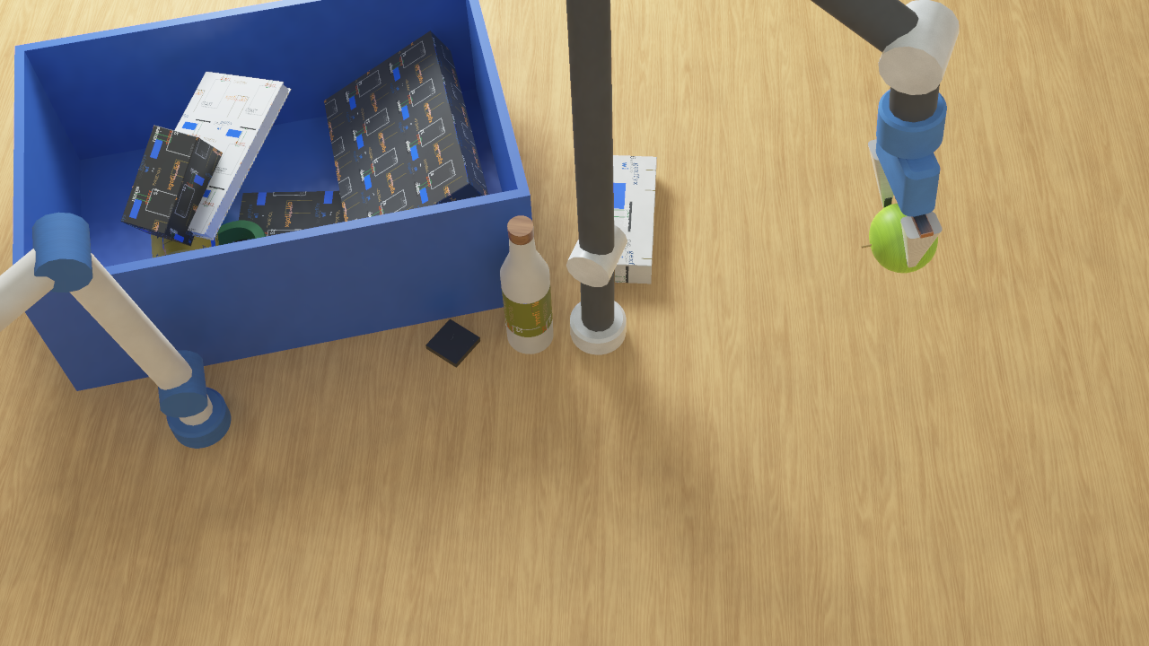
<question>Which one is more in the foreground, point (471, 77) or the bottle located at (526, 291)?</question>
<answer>bottle located at (526, 291)</answer>
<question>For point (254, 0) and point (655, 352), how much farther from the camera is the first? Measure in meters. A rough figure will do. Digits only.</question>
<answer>0.4</answer>
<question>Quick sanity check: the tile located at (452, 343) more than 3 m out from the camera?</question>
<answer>No.</answer>
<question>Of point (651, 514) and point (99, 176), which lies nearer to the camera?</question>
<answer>point (651, 514)</answer>
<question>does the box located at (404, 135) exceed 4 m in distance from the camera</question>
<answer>No.</answer>
